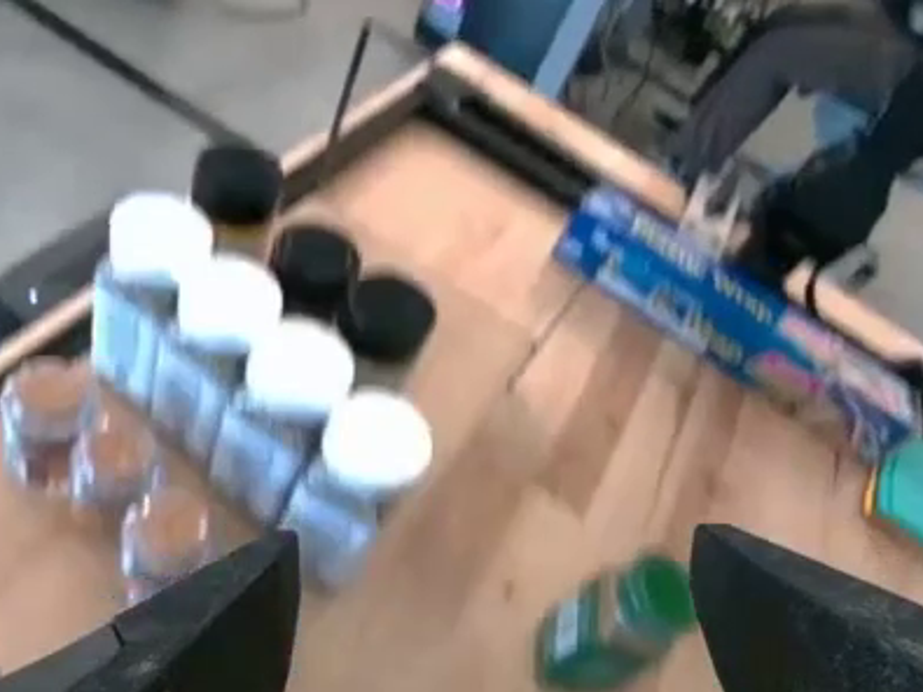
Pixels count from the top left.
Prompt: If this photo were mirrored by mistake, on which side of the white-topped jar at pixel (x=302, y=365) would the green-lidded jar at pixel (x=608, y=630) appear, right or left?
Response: Left.

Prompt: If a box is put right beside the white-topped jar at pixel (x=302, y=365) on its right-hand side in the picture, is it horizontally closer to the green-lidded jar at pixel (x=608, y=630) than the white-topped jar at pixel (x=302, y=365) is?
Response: Yes.

